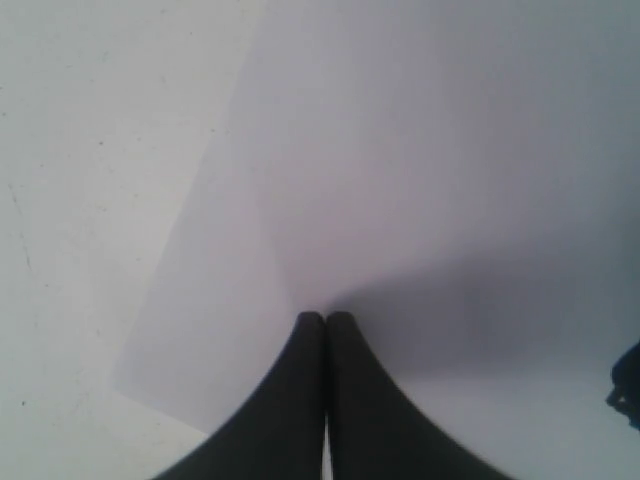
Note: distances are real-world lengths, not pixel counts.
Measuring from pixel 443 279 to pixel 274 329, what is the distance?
0.043m

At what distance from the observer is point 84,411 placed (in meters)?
0.126

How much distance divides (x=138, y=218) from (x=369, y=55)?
0.067m

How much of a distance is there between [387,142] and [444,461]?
0.234ft

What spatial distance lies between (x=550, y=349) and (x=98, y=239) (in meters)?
0.112

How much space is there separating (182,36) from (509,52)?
0.245ft

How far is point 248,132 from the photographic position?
0.382ft

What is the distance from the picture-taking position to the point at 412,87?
114 millimetres

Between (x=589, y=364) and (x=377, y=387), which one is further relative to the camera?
(x=589, y=364)

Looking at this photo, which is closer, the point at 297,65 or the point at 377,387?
the point at 377,387

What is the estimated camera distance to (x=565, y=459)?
0.405 ft

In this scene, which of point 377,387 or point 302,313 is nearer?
point 377,387

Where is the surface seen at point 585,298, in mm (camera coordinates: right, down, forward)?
(63, 19, 117)

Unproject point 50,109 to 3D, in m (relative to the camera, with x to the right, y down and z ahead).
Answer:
(-0.064, -0.026, 0.118)

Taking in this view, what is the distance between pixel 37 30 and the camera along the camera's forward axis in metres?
0.116

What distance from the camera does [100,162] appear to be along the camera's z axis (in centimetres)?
11.9

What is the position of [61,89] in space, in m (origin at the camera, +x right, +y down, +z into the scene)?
(-0.061, -0.030, 0.117)

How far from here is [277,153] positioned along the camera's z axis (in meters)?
0.117

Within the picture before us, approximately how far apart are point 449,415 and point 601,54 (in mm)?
92

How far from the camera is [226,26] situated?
0.114 metres

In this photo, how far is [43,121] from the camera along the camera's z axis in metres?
0.119
